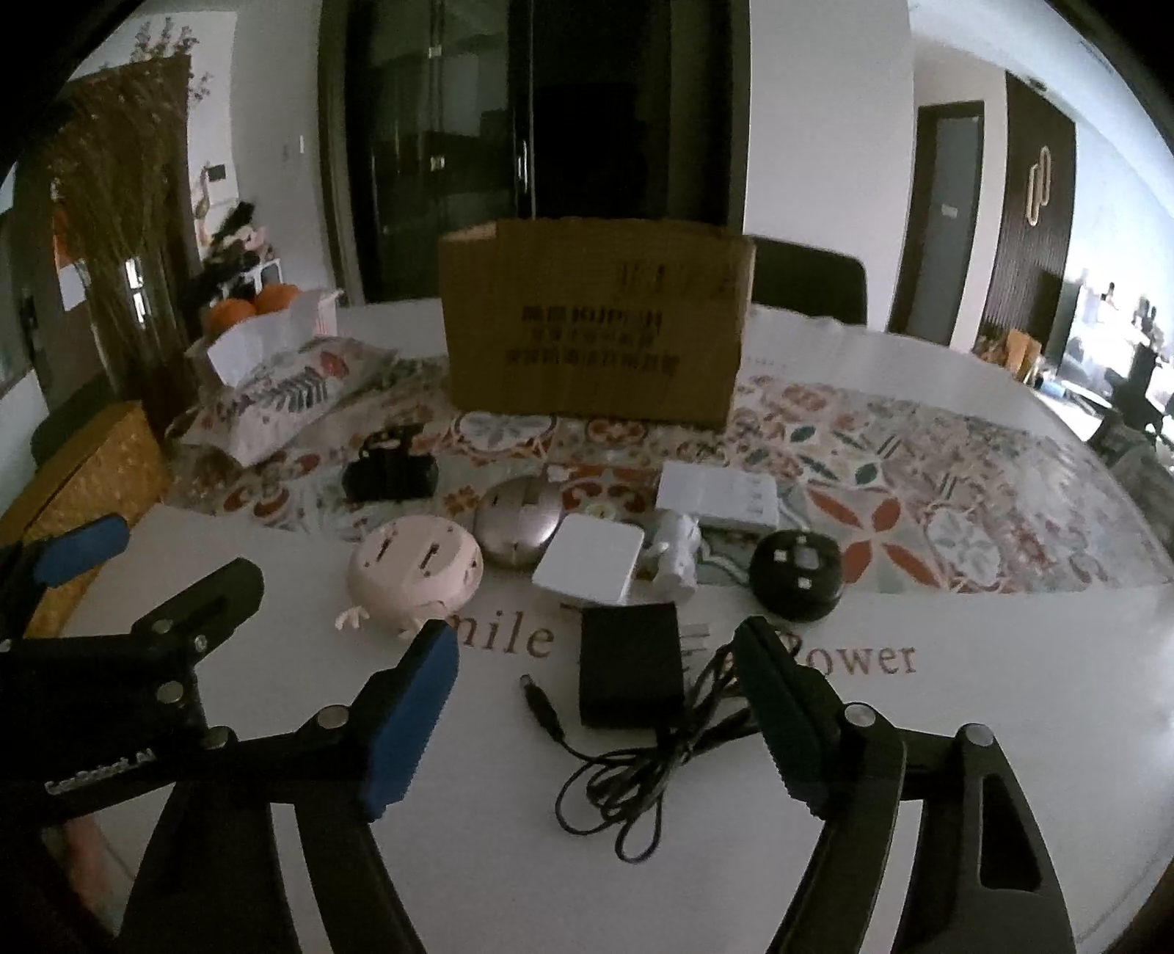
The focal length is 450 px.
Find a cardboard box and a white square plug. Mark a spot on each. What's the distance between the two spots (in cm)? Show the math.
Cardboard box: at (593, 327), depth ≈ 31.0 cm
White square plug: at (590, 558), depth ≈ 22.0 cm
Difference across the image ≈ 15.5 cm
Depth difference = 31.0 - 22.0 = 9.0 cm
Distance = sqrt(difference across the image^2 + depth difference^2) = sqrt(15.5^2 + 9.0^2) = 17.9 cm
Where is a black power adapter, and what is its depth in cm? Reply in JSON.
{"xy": [630, 665], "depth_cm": 16.9}
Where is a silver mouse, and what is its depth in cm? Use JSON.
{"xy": [517, 522], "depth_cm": 23.3}
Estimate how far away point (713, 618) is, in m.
0.218
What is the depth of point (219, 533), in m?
0.261
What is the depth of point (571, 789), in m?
0.154
